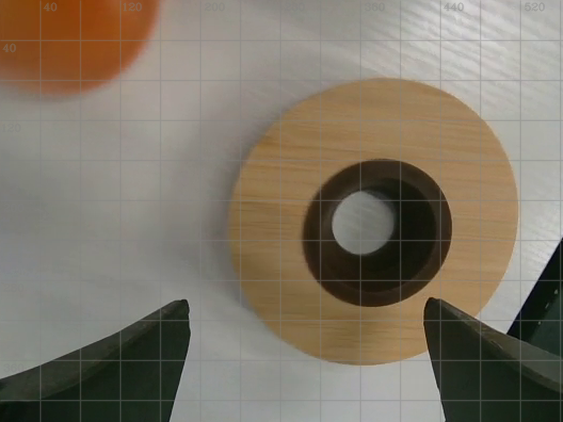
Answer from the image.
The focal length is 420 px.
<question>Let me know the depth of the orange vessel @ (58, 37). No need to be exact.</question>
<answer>around 15 centimeters</answer>
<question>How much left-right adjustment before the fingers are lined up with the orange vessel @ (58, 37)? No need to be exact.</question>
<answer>left: 9 centimeters</answer>
